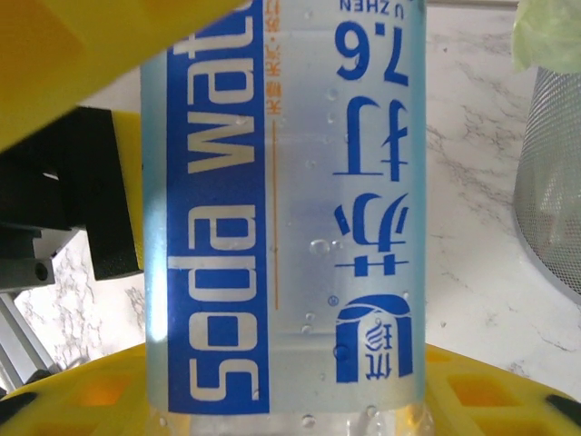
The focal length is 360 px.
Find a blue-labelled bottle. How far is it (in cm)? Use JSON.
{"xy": [285, 113], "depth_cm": 6.1}
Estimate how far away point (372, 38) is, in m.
0.062
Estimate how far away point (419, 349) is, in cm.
6.5
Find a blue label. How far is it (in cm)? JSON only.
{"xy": [216, 190], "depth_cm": 6.1}
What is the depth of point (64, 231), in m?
0.124
